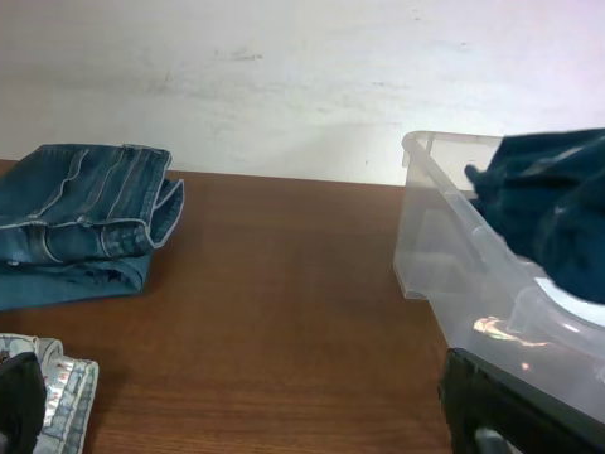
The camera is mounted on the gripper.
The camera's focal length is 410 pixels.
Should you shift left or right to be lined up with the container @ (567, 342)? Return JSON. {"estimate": "right"}
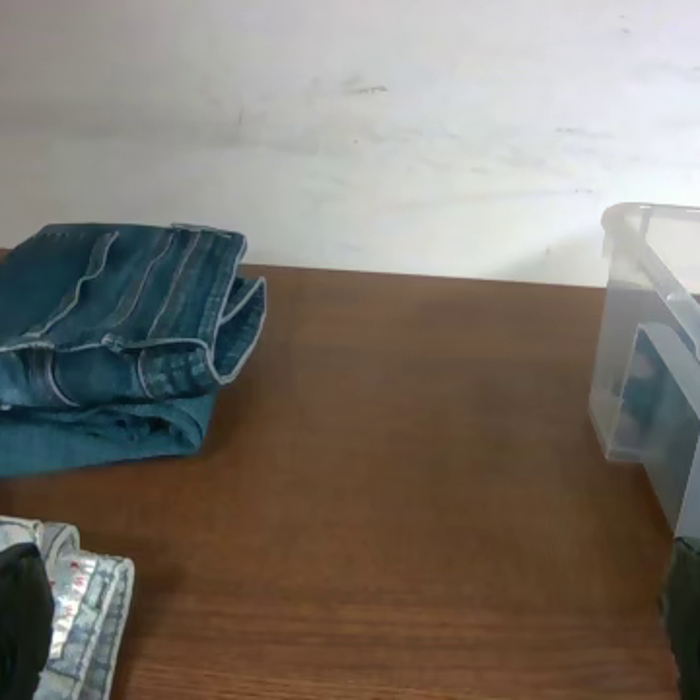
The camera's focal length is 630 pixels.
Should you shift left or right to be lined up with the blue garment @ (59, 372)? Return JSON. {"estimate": "left"}
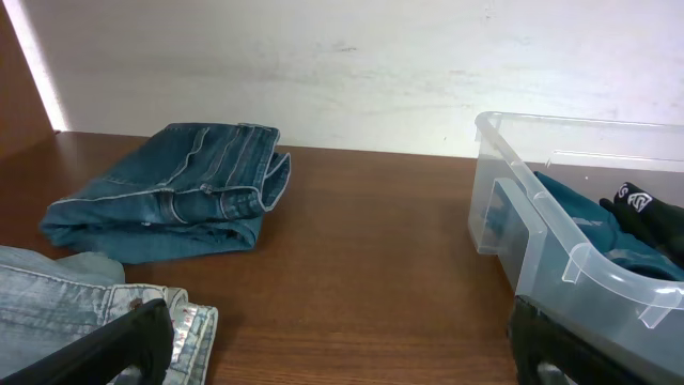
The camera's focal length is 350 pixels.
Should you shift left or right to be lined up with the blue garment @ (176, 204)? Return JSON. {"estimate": "left"}
